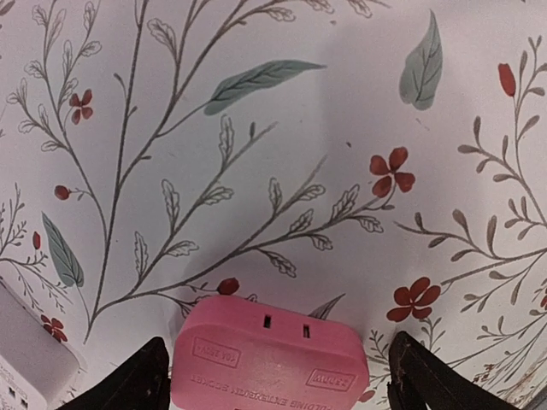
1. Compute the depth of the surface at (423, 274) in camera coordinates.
9 centimeters
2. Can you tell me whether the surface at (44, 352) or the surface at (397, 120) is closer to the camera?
The surface at (397, 120)
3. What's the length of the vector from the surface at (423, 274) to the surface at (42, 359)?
17 centimeters
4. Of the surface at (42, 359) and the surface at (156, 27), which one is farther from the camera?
The surface at (42, 359)
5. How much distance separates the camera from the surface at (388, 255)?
9 centimeters
